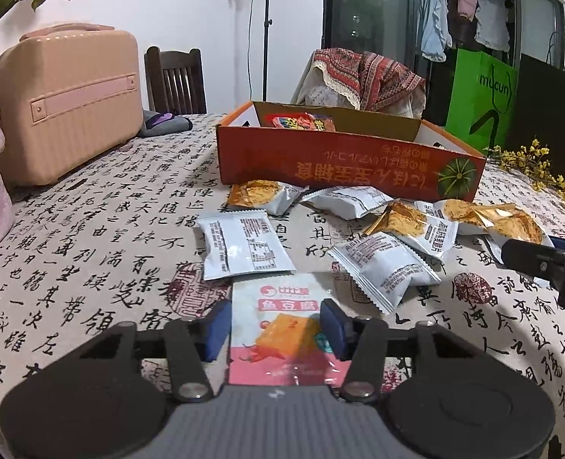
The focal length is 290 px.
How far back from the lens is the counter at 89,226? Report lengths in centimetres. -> about 24.3 cm
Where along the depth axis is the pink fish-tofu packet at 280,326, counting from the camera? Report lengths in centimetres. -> about 15.8 cm
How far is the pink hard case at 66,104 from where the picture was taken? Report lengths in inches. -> about 12.2 in
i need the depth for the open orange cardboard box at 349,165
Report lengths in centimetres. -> about 30.6 cm
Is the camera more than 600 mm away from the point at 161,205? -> no
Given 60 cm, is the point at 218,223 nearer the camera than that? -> yes
